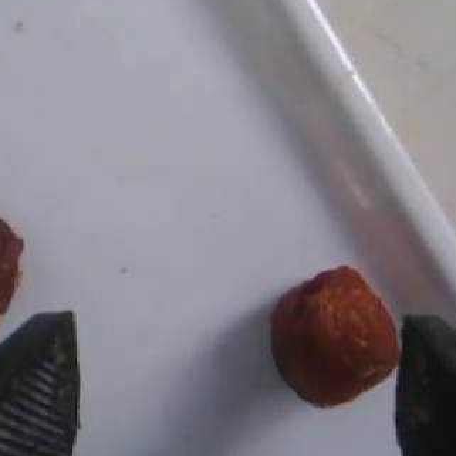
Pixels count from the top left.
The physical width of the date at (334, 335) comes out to 24 mm.
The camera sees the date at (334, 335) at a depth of 129 mm.
